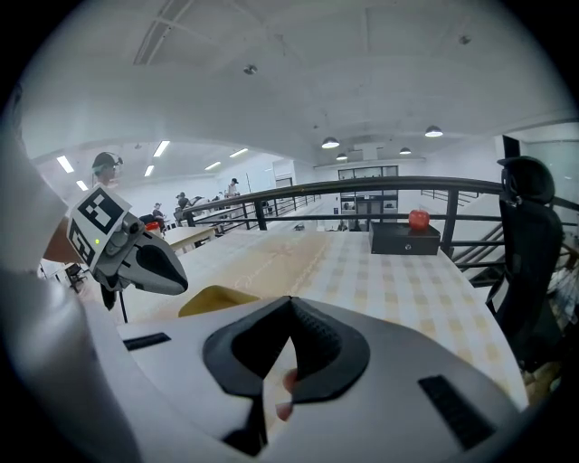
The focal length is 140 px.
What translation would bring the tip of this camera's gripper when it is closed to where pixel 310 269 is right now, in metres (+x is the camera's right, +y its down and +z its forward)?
(0.069, 0.072, 0.315)

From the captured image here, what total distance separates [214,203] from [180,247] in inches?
24.08

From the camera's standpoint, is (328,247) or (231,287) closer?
(231,287)

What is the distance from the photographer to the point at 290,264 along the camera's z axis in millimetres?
461

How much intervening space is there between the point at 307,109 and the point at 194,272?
14.723 feet

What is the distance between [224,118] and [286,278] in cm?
317.3

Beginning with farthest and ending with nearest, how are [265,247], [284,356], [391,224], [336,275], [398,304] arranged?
[265,247], [391,224], [336,275], [398,304], [284,356]

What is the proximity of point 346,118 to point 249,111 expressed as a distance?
3054 millimetres

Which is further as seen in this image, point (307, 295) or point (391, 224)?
point (391, 224)

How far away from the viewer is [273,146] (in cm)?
353.2

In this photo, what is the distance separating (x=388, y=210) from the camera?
5804 mm

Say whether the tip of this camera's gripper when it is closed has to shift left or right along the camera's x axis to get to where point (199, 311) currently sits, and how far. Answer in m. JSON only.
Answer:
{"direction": "left", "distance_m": 0.211}

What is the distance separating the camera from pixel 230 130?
230.7 cm

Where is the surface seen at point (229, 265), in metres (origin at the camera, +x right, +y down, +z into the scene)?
(-0.243, 0.141, 0.501)

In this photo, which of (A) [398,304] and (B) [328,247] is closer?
(A) [398,304]

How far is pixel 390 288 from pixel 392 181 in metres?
0.649

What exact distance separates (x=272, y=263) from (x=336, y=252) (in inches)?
9.48

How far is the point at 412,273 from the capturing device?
302 millimetres

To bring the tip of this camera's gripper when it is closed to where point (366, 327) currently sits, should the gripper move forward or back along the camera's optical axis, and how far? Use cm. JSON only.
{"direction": "back", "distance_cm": 4.8}

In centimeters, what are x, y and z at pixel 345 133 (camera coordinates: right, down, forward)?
(204.4, -365.8, 438.1)

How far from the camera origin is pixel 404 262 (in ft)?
1.161

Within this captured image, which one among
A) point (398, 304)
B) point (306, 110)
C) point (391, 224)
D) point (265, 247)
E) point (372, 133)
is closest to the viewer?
point (398, 304)

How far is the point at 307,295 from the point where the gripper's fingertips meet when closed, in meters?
0.237

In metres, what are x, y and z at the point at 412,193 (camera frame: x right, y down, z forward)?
(5.478, -1.643, 4.858)

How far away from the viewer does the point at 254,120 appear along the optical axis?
8.816ft

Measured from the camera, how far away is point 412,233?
0.382 metres

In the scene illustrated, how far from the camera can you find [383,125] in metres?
3.605
